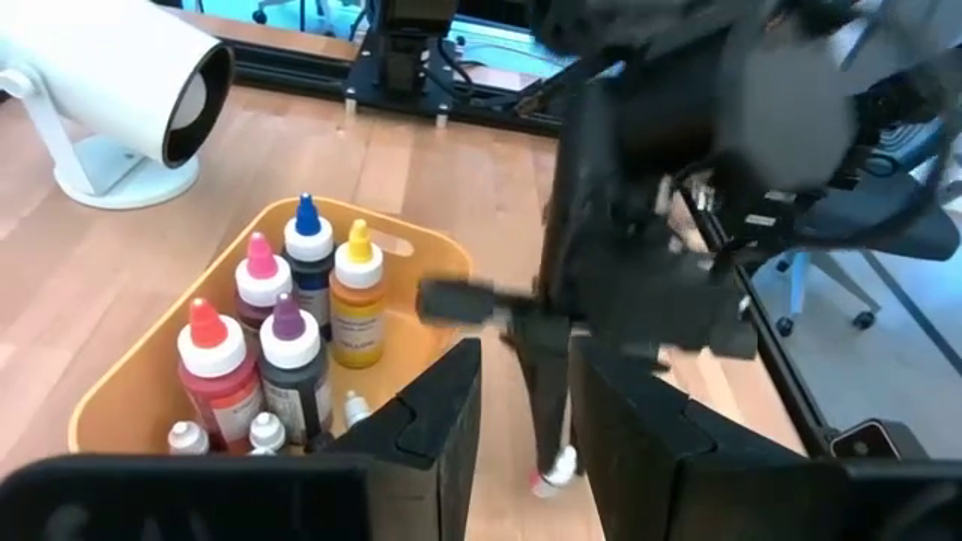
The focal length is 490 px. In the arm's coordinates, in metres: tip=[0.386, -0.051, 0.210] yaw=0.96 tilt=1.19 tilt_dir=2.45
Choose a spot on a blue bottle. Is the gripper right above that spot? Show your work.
Blue bottle: pixel (308, 232)
Where the gripper would land: below the image
Error right in the image ≈ -0.094 m
Error up in the image ≈ 0.157 m
Image right, in the arm's axes = (cos(yaw), sin(yaw)) = (cos(0.96), sin(0.96)) = (0.574, 0.819)
Image up, in the arm's axes = (-sin(yaw), cos(yaw)) = (-0.819, 0.574)
Move = error right · image right + error up · image up = -0.094 · (0.574, 0.819) + 0.157 · (-0.819, 0.574) = (-0.183, 0.013) m
Target = tip + move = (0.386, -0.051) + (-0.183, 0.013) = (0.203, -0.038) m
Distance to move = √((-0.183)² + 0.013²) = 0.183 m
Lined up (within 0.02 m)? 0.183 ≥ 0.02, so no
